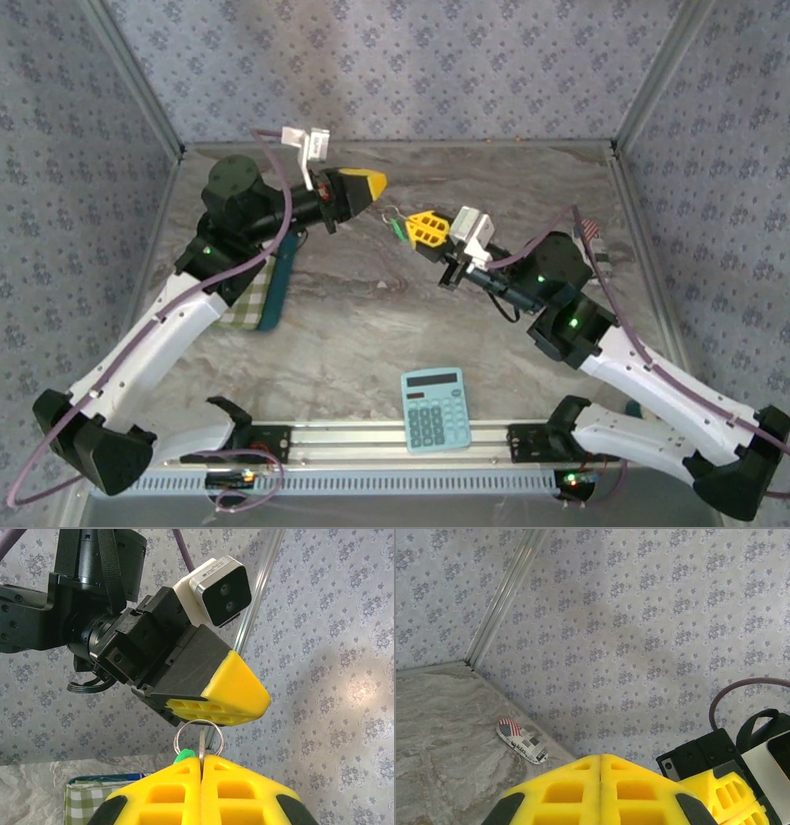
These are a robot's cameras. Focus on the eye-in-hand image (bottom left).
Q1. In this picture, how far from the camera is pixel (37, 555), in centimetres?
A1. 52.9 cm

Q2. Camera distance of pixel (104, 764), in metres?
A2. 0.699 m

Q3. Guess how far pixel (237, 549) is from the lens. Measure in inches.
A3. 30.6 in

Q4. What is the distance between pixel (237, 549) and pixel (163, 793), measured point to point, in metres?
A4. 0.850 m

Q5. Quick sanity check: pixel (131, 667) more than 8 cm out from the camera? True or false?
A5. true

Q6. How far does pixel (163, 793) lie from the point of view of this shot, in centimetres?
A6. 7.2 cm

